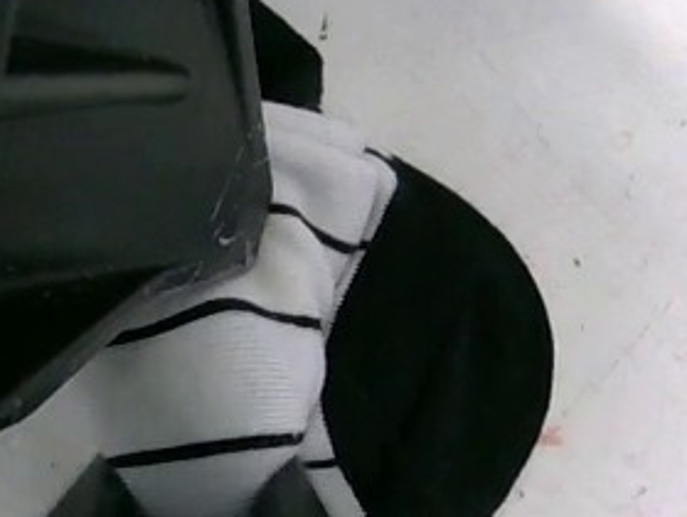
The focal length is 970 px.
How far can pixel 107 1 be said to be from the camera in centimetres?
8.2

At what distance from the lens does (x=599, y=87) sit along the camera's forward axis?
177 millimetres

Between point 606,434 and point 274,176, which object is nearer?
point 274,176

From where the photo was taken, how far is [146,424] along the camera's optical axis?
118 millimetres

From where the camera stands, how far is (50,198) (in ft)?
0.27

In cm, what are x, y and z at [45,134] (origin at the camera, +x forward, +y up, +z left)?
(7.8, 1.0, 2.4)

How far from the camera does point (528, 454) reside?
6.49 inches

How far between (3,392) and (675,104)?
145mm

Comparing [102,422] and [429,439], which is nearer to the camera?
[102,422]

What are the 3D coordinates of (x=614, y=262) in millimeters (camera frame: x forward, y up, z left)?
(174, -1, -46)

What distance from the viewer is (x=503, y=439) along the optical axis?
16.1 cm

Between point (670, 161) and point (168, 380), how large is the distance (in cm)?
10.4

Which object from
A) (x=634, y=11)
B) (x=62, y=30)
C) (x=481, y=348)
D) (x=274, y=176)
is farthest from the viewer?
(x=634, y=11)

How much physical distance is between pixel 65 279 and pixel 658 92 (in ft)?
0.41

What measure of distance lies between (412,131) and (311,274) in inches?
1.76

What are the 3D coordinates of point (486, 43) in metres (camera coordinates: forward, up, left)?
(0.172, 0.036, -0.024)

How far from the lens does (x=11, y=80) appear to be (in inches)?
2.57

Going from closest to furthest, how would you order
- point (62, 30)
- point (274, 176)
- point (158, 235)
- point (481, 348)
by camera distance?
point (62, 30), point (158, 235), point (274, 176), point (481, 348)

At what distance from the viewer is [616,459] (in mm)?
170

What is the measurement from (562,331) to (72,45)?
11.2 centimetres

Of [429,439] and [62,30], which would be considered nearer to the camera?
[62,30]

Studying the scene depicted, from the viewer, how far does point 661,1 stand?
182 mm
